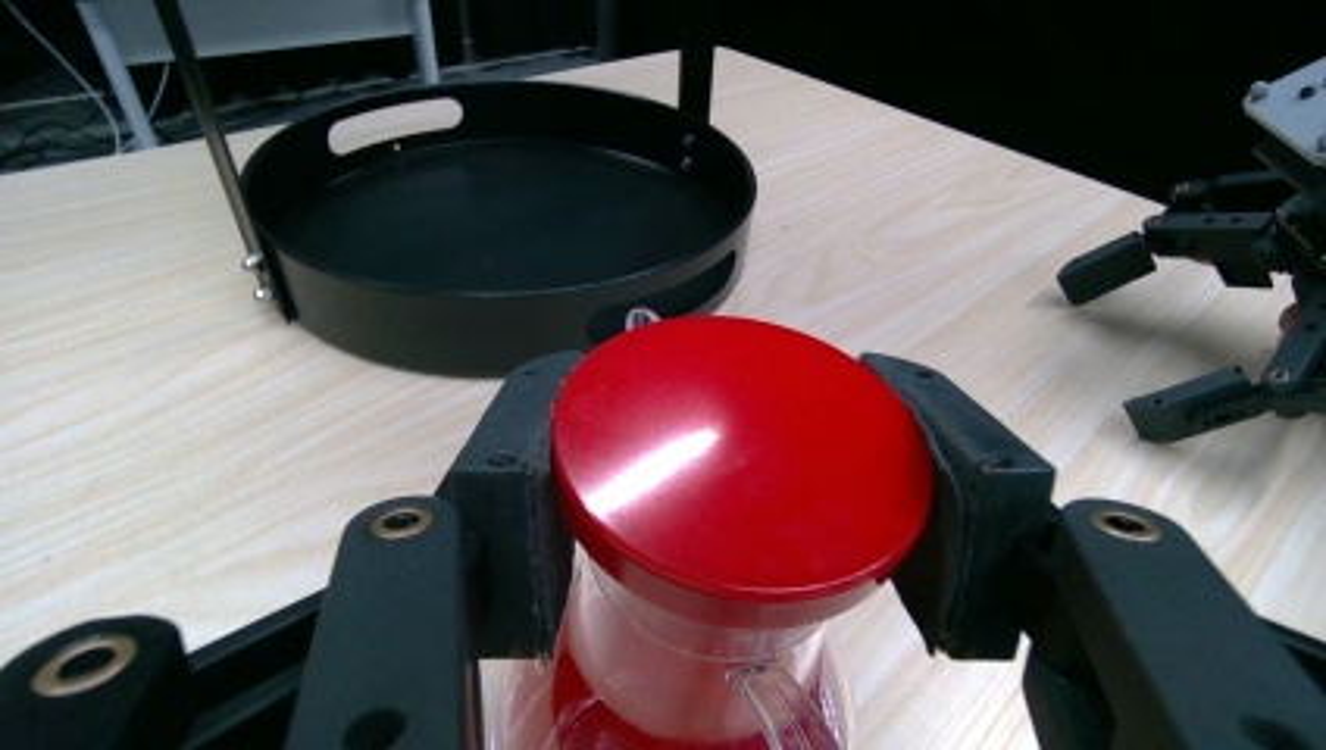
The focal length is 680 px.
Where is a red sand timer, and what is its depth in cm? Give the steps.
Location: (742, 457)
Opposite edges: (570, 523), (884, 580)
Size in pixels = sqrt((884 - 570)^2 + (580 - 523)^2) = 319 px
True size: about 3.4 cm
Depth = focal length * true size / size in pixels = 680 * 3.4 / 319 = 7.2 cm
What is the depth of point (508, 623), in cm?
7.8
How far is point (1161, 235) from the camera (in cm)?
31.8
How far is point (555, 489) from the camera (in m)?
0.08
